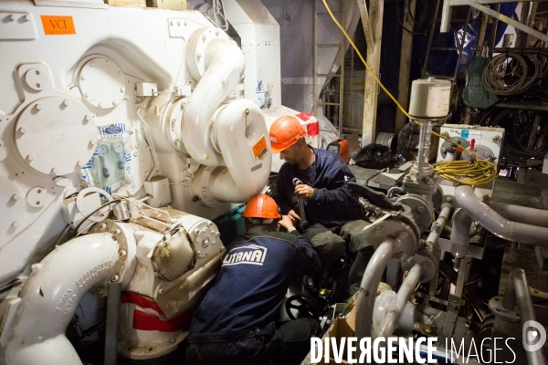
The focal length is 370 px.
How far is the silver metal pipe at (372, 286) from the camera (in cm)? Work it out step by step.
Edges: (385, 239), (358, 337)
Real size ≈ 38.2 cm
Apparent size = √((385 - 358)² + (337 - 239)²) = 102 px
Distance = focal length × real size / apparent size = 370 × 38.2 / 102 = 138.6 cm
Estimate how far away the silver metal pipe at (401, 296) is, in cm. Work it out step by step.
Edges: (419, 264), (383, 336)
Real size ≈ 33.3 cm
Apparent size = √((419 - 383)² + (336 - 264)²) = 80 px
Distance = focal length × real size / apparent size = 370 × 33.3 / 80 = 154.0 cm
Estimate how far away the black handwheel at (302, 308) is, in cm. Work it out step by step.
Edges: (285, 309), (317, 309)
Real size ≈ 22.9 cm
Apparent size = 317 - 285 = 32 px
Distance = focal length × real size / apparent size = 370 × 22.9 / 32 = 264.8 cm
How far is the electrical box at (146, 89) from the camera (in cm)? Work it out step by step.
Edges: (136, 89), (157, 89)
Real size ≈ 15.9 cm
Apparent size = 157 - 136 = 21 px
Distance = focal length × real size / apparent size = 370 × 15.9 / 21 = 280.1 cm
